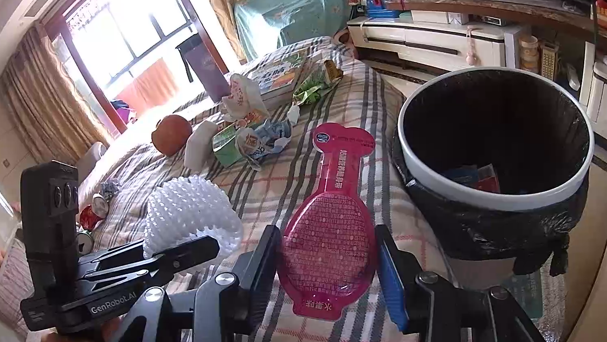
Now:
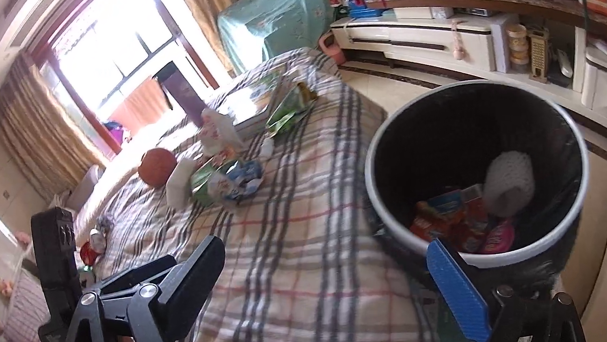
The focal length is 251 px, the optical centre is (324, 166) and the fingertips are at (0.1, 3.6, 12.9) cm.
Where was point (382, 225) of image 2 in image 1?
[412, 178]
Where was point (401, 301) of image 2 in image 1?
[432, 250]
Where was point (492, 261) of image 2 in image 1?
[518, 202]
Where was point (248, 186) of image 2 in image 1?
[275, 144]
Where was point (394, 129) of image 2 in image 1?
[421, 101]
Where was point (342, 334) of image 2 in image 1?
[376, 279]
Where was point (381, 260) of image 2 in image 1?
[412, 209]
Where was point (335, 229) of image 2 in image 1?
[366, 181]
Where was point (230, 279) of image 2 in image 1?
[250, 232]
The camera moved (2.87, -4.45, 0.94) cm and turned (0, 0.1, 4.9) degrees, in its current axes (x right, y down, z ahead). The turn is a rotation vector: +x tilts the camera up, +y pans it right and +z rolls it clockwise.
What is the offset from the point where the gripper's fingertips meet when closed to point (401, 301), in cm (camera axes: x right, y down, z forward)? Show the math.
Same point in image 1: (432, 250)
Lens distortion: too large to triangulate
Estimated depth ~ 15.6 cm
Right of the camera ~ 5.6 cm
Down from the camera ~ 9.8 cm
From the fingertips = (right, down, depth) - fingertips = (5.6, 9.8, 15.6) - (0.1, 3.6, 12.9) = (5.5, 6.2, 2.7) cm
Between the fingers? no
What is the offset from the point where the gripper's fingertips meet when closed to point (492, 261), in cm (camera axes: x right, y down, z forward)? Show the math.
Same point in image 1: (518, 202)
Lens distortion: too large to triangulate
Estimated depth ~ 11.8 cm
Right of the camera ~ 10.1 cm
Down from the camera ~ 5.7 cm
From the fingertips = (right, down, depth) - fingertips = (10.1, 5.7, 11.8) - (0.1, 3.6, 12.9) = (10.0, 2.1, -1.1) cm
Between the fingers? no
